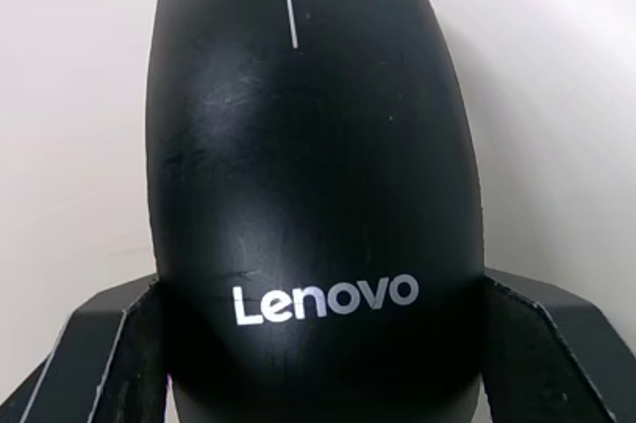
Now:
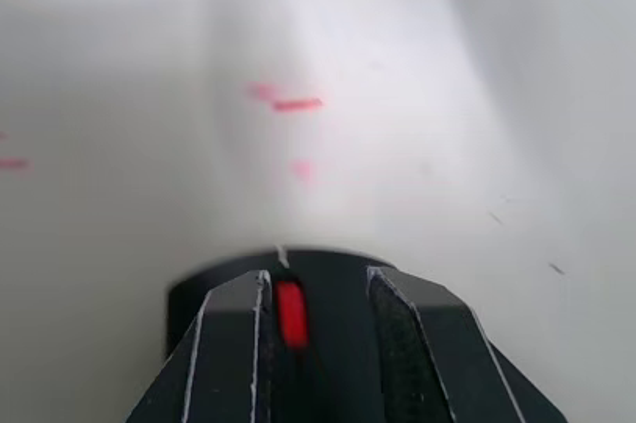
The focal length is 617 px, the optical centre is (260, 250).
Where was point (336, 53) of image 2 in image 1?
out of view
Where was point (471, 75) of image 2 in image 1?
out of view
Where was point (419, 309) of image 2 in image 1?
on the gripper
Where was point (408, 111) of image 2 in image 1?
out of view
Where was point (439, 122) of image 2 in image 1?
out of view
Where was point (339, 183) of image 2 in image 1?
out of view
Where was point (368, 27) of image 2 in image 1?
out of view
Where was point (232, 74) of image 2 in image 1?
out of view
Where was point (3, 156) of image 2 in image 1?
out of view
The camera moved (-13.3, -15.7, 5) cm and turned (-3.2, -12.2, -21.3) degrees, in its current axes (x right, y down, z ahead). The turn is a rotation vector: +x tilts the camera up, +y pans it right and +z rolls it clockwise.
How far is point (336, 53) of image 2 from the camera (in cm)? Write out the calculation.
Match in image 1: out of view, so can't triangulate
Estimated depth ≈ 18.9 cm
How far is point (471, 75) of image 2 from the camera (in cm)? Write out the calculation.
Match in image 1: out of view, so can't triangulate
Estimated depth ≈ 18.7 cm
